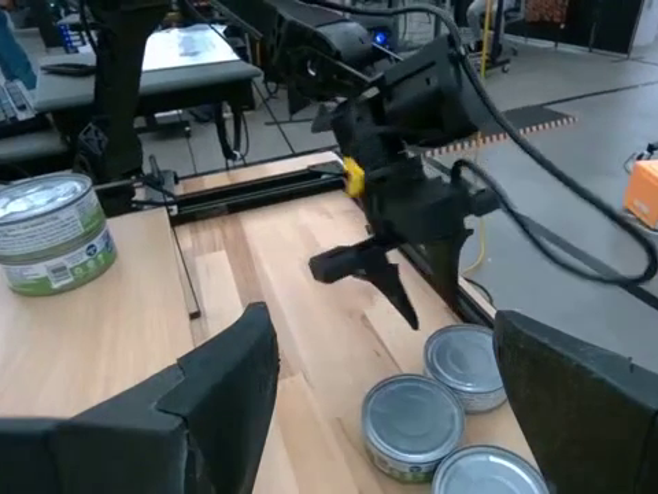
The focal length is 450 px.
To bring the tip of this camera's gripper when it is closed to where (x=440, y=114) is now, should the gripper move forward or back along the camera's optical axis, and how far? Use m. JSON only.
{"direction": "forward", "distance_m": 0.230}

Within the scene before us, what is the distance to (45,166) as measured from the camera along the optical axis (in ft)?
3.179

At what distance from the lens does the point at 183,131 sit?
3.480 m

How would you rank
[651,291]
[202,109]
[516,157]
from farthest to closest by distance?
1. [516,157]
2. [651,291]
3. [202,109]

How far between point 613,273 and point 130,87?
2013 mm

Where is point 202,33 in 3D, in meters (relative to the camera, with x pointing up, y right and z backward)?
(0.642, -0.381, -1.358)

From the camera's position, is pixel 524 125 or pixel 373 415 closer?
pixel 373 415

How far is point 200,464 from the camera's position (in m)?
0.062

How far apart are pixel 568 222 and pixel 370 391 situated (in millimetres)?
2239

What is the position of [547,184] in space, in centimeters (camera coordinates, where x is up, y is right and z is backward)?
(38.0, 133.3, -264.8)

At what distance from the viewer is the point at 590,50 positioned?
5351 millimetres

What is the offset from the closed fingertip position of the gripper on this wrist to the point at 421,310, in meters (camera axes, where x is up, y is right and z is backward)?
(-0.056, 0.094, -0.412)

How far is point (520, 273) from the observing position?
194.1 centimetres

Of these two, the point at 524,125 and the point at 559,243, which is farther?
the point at 524,125

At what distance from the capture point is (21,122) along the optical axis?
103.9 cm

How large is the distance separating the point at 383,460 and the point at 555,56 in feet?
20.519

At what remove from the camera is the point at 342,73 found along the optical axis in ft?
1.182

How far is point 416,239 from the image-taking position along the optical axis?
0.362m

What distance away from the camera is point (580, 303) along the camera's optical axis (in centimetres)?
174.5

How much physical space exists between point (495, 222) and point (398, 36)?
3793 millimetres

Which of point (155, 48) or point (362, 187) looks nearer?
point (362, 187)

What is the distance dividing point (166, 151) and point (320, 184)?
2629 millimetres

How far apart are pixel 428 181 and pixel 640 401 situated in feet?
1.037

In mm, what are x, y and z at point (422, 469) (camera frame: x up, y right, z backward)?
(-172, 73, -338)

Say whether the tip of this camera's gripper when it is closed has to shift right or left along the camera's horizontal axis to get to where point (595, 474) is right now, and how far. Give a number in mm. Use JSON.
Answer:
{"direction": "right", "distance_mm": 27}

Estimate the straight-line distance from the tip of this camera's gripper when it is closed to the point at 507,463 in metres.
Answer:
0.284

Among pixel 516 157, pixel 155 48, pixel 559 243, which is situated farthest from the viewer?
pixel 516 157
